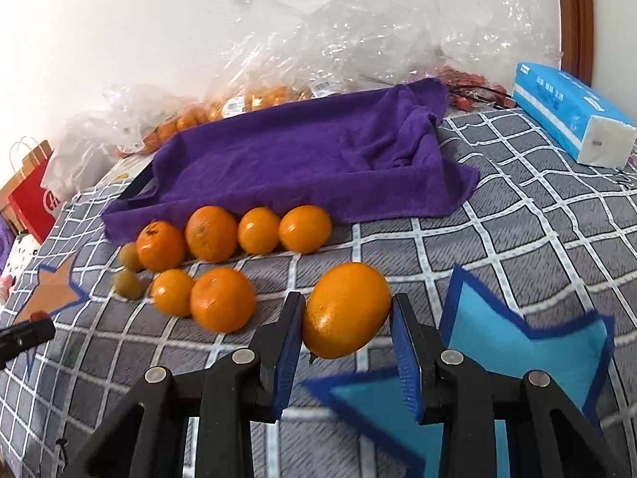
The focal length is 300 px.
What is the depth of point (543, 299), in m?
0.138
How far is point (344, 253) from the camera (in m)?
0.195
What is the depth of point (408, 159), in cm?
25.2
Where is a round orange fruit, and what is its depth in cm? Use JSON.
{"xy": [348, 305], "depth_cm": 10.1}
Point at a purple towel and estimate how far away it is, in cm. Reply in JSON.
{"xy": [361, 155], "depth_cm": 26.8}
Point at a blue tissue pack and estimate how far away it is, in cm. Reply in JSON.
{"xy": [588, 127], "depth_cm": 19.1}
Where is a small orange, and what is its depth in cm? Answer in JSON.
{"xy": [223, 298], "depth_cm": 15.0}
